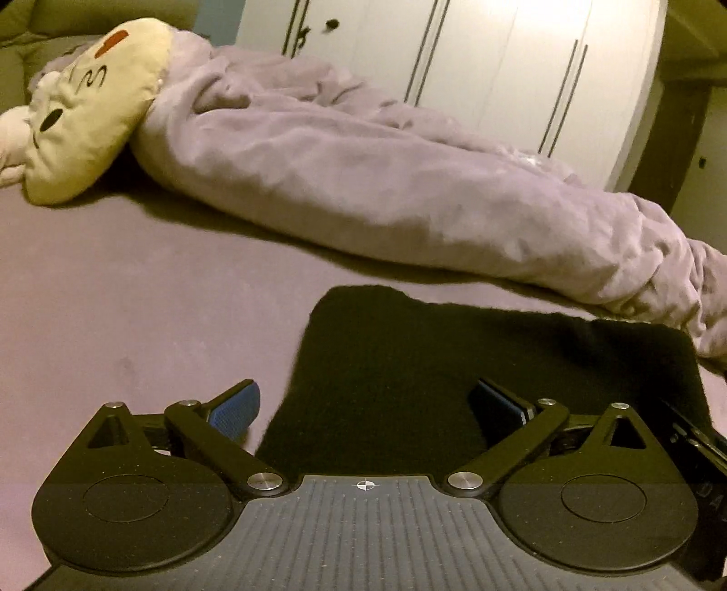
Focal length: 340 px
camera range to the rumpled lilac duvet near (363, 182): 295mm
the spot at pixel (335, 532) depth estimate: 48mm
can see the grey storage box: No
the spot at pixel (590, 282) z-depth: 330mm
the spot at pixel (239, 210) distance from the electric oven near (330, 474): Not visible
